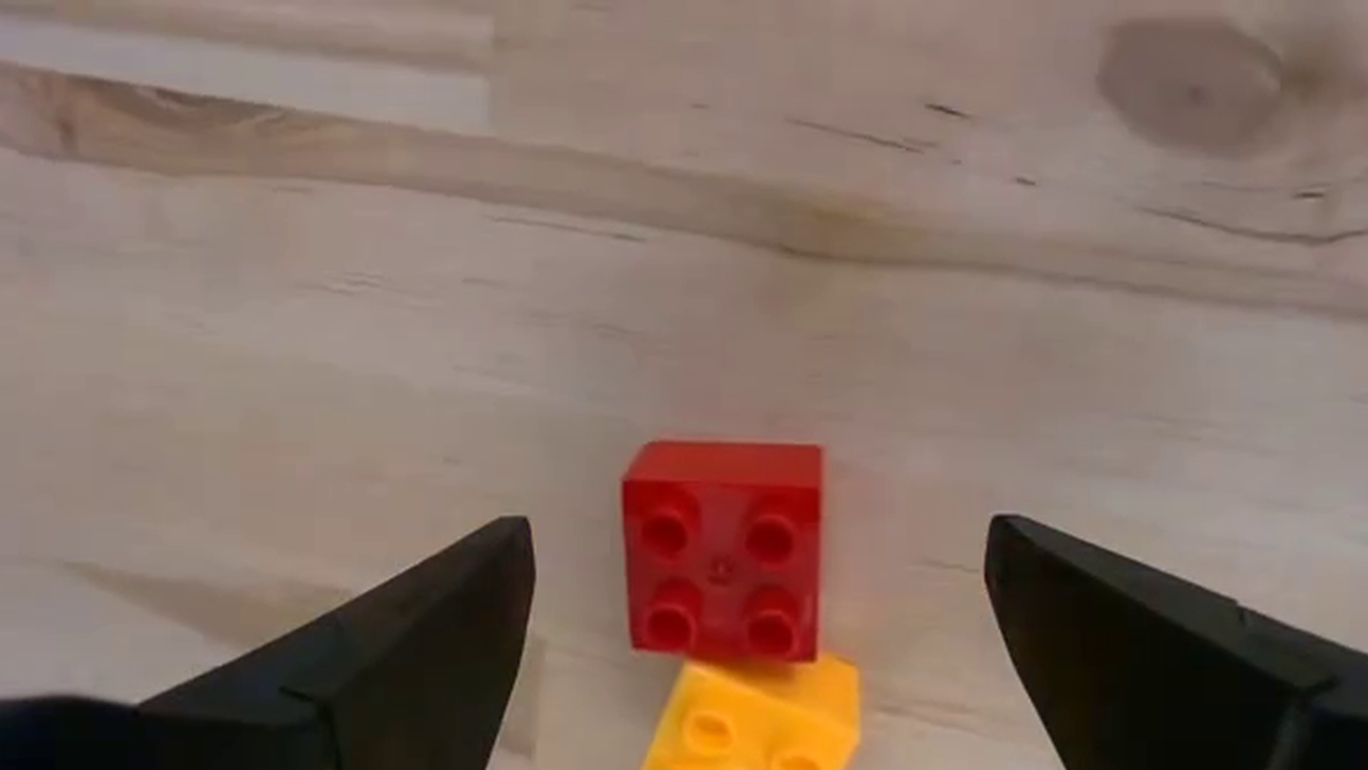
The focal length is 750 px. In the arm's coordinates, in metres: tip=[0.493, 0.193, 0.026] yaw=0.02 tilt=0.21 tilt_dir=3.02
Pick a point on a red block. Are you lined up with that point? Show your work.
Red block: pixel (724, 551)
Where the gripper would land: (777, 517)
Error right in the image ≈ -0.008 m
Error up in the image ≈ -0.007 m
Image right, in the arm's axes = (cos(yaw), sin(yaw)) = (cos(0.02), sin(0.02)) = (1.000, 0.020)
Image up, in the arm's axes = (-sin(yaw), cos(yaw)) = (-0.020, 1.000)
Move = error right × image right + error up × image up = -0.008 × (1.000, 0.020) + (-0.007) × (-0.020, 1.000) = (-0.008, -0.007) m
Goal = tip + move = (0.493, 0.193) + (-0.008, -0.007) = (0.485, 0.186) m
Distance to move = √((-0.008)² + (-0.007)²) = 0.011 m
Lined up (within 0.02 m)? 0.011 < 0.02, so yes
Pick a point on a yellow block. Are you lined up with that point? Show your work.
Yellow block: pixel (747, 736)
Where the gripper would land: (777, 517)
Error right in the image ≈ -0.004 m
Error up in the image ≈ -0.041 m
Image right, in the arm's axes = (cos(yaw), sin(yaw)) = (cos(0.02), sin(0.02)) = (1.000, 0.020)
Image up, in the arm's axes = (-sin(yaw), cos(yaw)) = (-0.020, 1.000)
Move = error right × image right + error up × image up = -0.004 × (1.000, 0.020) + (-0.041) × (-0.020, 1.000) = (-0.003, -0.041) m
Goal = tip + move = (0.493, 0.193) + (-0.003, -0.041) = (0.490, 0.152) m
Distance to move = √((-0.003)² + (-0.041)²) = 0.041 m
Lined up (within 0.02 m)? 0.041 ≥ 0.02, so no
